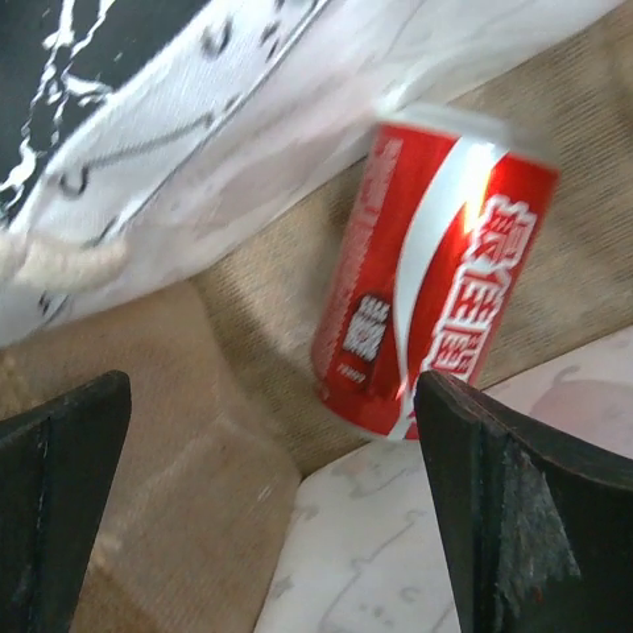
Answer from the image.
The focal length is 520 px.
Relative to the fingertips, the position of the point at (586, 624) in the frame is lower.
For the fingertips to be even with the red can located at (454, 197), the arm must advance 4.8 cm.
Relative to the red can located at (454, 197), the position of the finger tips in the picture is lower.
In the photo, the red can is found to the right of the gripper.
